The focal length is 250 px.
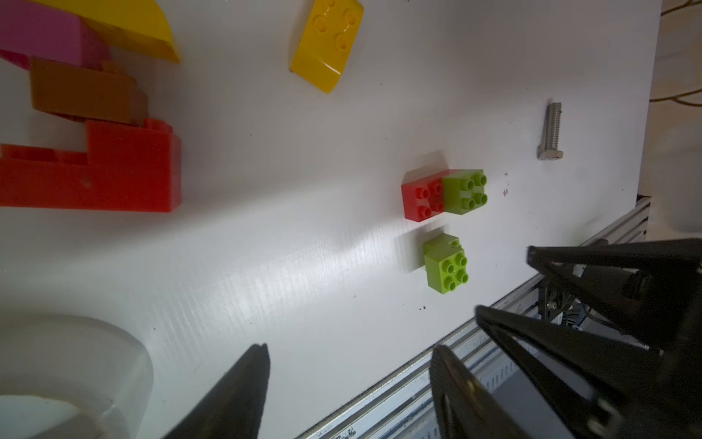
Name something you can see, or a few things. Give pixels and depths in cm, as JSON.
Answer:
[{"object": "yellow brick", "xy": [326, 41], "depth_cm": 15.8}, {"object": "grey bolt", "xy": [551, 130], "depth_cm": 30.1}]

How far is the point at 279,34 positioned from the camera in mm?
162

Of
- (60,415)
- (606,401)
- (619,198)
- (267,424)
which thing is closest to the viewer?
(606,401)

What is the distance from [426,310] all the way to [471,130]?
0.605 feet

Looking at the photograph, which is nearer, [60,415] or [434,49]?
[60,415]

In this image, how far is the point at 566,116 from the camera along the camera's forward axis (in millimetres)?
325

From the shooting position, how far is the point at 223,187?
16.2cm

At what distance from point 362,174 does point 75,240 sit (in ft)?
0.599

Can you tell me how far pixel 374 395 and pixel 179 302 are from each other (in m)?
0.201

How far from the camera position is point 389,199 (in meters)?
0.222

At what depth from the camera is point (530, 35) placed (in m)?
0.269

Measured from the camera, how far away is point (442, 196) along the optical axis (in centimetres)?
22.4

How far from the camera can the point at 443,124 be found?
235 millimetres

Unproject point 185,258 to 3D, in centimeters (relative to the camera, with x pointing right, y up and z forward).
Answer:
(-10.7, -2.4, 16.0)

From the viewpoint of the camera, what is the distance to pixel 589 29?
1.039 ft

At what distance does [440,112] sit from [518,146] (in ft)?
0.426

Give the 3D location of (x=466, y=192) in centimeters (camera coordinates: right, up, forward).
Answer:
(9.9, 2.1, 20.8)

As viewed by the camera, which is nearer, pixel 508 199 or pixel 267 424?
pixel 267 424
